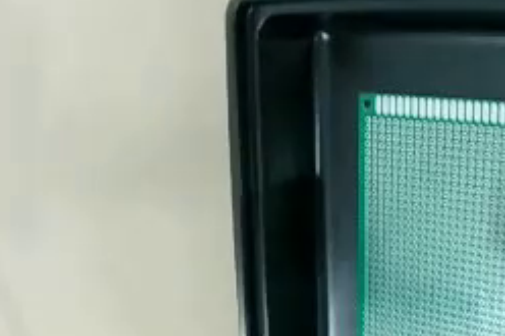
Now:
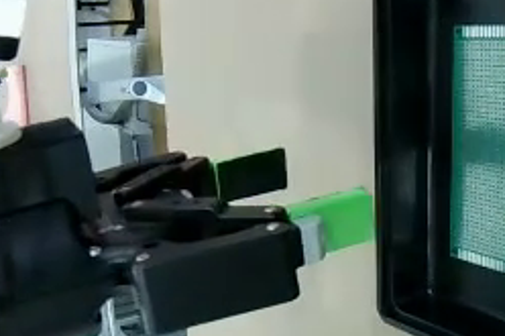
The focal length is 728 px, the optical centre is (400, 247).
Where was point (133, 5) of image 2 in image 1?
out of view
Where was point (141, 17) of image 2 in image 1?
out of view
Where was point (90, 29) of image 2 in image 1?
out of view
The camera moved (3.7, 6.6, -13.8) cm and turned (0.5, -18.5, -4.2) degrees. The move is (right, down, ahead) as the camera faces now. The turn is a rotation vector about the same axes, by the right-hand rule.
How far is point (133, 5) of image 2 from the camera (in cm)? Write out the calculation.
Same point in image 1: out of view, so can't triangulate
Depth ≈ 286.1 cm
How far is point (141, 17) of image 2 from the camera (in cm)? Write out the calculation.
Same point in image 1: out of view, so can't triangulate
Depth ≈ 285.8 cm
